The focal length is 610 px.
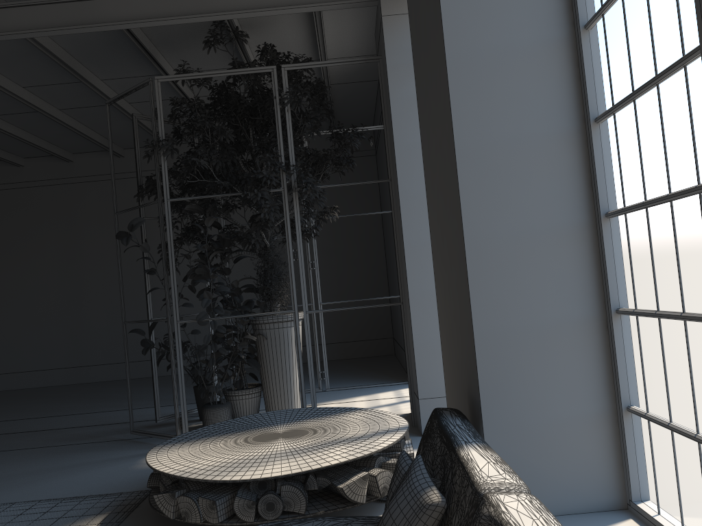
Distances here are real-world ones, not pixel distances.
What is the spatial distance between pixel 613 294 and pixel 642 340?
0.23 meters

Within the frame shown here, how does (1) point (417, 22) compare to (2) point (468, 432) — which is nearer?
(2) point (468, 432)

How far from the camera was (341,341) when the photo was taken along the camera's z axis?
1133 cm

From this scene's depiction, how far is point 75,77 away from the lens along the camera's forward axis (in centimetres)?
740

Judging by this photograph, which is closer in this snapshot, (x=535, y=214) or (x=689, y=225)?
(x=689, y=225)

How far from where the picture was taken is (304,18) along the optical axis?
22.2 ft

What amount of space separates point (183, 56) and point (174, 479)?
558 centimetres

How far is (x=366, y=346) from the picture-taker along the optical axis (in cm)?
1133

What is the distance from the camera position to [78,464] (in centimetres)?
525

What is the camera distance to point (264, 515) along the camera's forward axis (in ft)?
10.3

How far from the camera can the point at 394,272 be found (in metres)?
9.44

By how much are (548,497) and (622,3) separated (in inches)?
73.2

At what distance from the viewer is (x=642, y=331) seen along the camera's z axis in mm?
2210

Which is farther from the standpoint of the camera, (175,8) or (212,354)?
(212,354)

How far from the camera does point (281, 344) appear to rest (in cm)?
623

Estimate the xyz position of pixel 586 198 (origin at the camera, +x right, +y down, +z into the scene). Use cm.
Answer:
(95, -26, 245)

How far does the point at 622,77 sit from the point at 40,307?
1154cm

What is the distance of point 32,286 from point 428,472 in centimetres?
1103

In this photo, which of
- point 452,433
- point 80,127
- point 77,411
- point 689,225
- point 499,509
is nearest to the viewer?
point 499,509

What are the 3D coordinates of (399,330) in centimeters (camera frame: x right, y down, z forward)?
(76, 106, 958)

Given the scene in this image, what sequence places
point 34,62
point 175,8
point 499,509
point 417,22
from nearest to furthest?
point 499,509
point 417,22
point 175,8
point 34,62

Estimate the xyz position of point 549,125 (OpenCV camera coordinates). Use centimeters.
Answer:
(80, -56, 246)

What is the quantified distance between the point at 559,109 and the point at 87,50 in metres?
6.29
